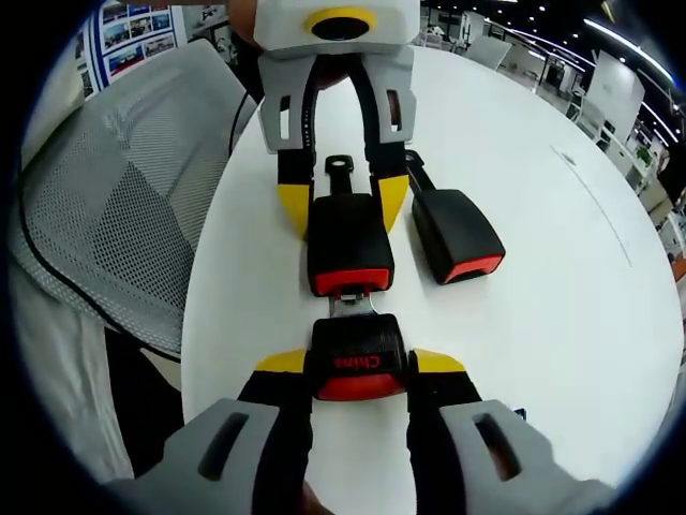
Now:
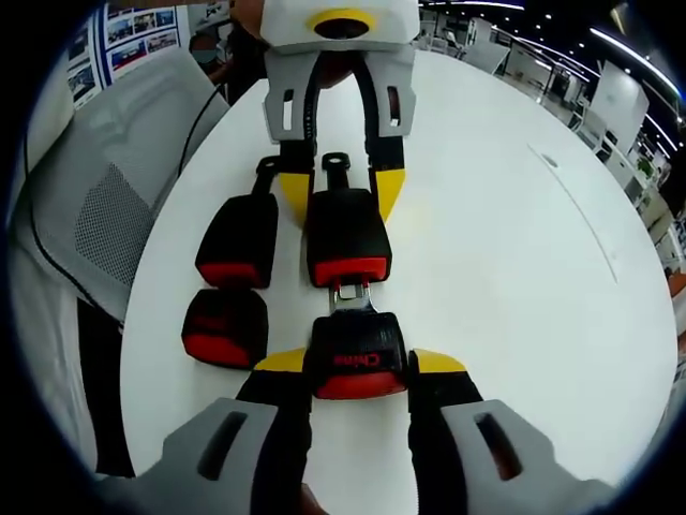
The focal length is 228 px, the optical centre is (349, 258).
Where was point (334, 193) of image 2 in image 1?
moved
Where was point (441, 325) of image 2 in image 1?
[524, 310]
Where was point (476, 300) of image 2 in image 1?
[541, 288]
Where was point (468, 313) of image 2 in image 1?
[539, 298]
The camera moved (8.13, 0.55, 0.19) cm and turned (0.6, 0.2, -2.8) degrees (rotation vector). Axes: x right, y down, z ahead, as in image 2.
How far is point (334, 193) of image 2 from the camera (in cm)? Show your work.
Same point in image 1: it moved, so can't triangulate
Depth ≈ 16.0 cm
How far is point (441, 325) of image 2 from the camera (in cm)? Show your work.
Same point in image 1: (524, 310)
Lens distortion: too large to triangulate
Depth ≈ 14.4 cm
